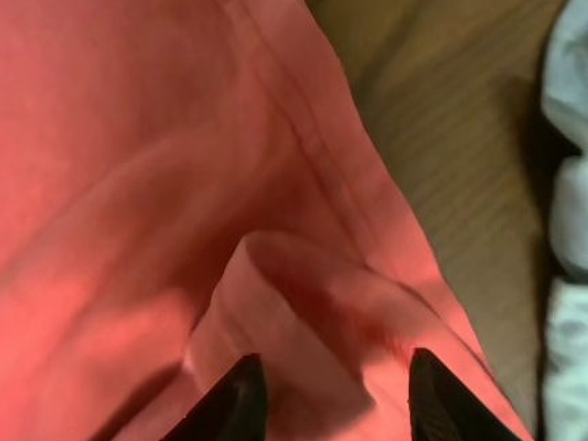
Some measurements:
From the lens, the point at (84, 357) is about 0.127 metres away.
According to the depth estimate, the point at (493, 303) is 0.125 metres from the camera.
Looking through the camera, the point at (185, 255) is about 0.126 metres away.
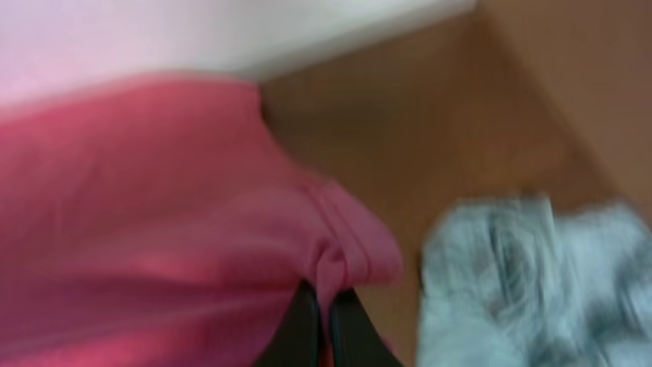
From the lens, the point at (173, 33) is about 0.406 metres away.
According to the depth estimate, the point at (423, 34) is 0.564 metres from the camera.
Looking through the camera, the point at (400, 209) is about 0.463 metres away.
